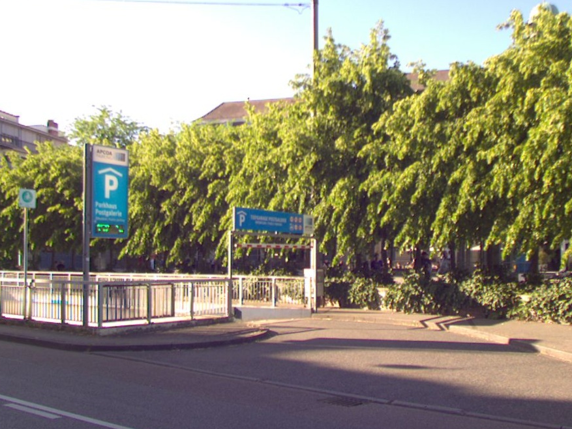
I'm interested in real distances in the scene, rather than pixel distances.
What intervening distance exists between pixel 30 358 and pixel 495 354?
797cm

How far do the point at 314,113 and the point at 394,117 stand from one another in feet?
13.8

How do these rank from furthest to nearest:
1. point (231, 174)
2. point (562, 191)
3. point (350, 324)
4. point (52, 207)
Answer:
1. point (52, 207)
2. point (231, 174)
3. point (350, 324)
4. point (562, 191)

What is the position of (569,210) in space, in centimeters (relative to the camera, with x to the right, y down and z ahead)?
(593, -6, 1398)

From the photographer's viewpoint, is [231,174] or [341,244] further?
[231,174]

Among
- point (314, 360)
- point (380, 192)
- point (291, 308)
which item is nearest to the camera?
point (314, 360)

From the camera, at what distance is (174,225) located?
28.3m

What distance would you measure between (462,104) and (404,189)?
8.45 ft

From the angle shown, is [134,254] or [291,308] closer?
[291,308]

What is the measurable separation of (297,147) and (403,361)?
10.2 meters

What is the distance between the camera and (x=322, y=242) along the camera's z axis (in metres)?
21.1

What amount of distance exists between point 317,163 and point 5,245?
838 inches

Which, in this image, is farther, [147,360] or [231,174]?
[231,174]

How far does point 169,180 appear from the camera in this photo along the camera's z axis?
2797 centimetres

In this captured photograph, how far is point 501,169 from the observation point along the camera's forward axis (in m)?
15.7

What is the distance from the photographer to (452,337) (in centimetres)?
1356

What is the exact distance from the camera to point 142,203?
28.6 m

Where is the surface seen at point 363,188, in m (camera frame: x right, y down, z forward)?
(2.13, -0.69, 18.20)

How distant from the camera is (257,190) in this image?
24.1 metres

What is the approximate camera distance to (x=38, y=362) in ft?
34.3

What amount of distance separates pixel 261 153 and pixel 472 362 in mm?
14618

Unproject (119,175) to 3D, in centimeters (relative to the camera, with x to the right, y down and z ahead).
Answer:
(-378, -86, 1466)

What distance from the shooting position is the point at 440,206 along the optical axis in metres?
16.6
